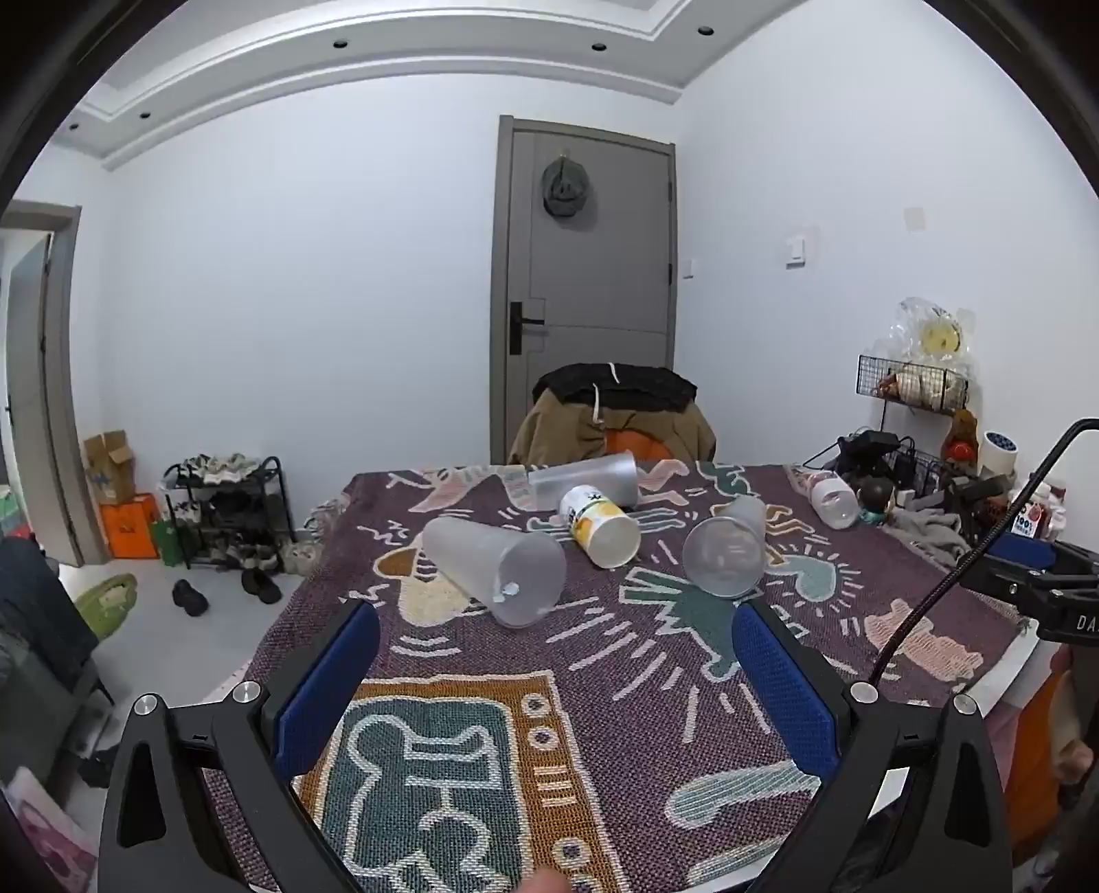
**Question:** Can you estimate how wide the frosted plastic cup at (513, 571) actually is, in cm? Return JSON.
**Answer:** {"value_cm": 6.9}

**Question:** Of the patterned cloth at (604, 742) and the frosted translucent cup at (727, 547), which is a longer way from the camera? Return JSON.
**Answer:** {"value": "frosted translucent cup"}

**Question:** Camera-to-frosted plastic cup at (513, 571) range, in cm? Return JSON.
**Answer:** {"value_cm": 34.9}

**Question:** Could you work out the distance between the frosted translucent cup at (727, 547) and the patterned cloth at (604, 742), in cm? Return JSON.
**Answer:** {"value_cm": 23.6}

